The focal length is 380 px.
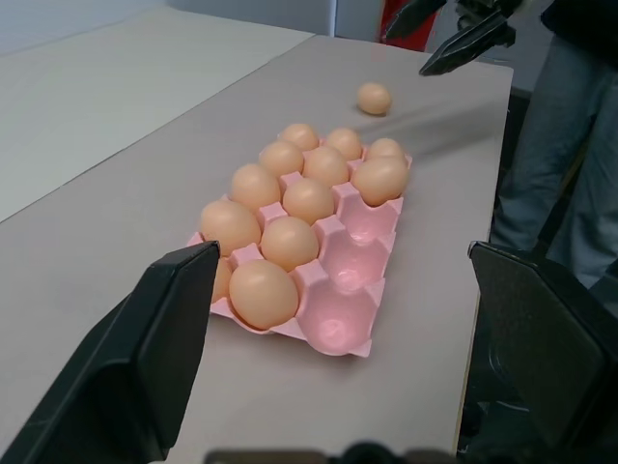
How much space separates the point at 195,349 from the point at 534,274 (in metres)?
0.073

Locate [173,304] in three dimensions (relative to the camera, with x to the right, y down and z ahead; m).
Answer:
(-0.025, 0.013, 0.071)

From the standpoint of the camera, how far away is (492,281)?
0.094 meters

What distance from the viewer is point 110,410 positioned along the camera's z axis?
0.060 m

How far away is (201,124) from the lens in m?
0.433

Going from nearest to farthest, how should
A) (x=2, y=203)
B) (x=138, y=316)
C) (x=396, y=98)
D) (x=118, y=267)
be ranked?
(x=138, y=316) < (x=118, y=267) < (x=2, y=203) < (x=396, y=98)

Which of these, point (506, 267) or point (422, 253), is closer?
point (506, 267)

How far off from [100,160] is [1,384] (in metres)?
0.227

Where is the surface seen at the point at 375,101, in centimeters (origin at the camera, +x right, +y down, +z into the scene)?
(8.0, -16.1, 46.2)

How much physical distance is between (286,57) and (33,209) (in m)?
0.458

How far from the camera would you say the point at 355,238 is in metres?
0.287

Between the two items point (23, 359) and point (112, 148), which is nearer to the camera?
point (23, 359)

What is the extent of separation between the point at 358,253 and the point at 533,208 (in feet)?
3.510

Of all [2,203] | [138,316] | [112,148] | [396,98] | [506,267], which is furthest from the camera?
[396,98]

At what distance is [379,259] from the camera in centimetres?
26.1

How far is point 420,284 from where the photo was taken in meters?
0.266

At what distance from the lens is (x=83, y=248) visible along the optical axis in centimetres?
27.8

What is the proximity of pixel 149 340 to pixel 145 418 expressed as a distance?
1.4cm

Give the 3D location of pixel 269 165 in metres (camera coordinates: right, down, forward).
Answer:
(-0.033, -0.058, 0.321)

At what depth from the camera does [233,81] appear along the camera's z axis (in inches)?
21.01

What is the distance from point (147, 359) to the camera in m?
0.062

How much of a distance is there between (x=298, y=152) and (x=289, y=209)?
0.072 metres
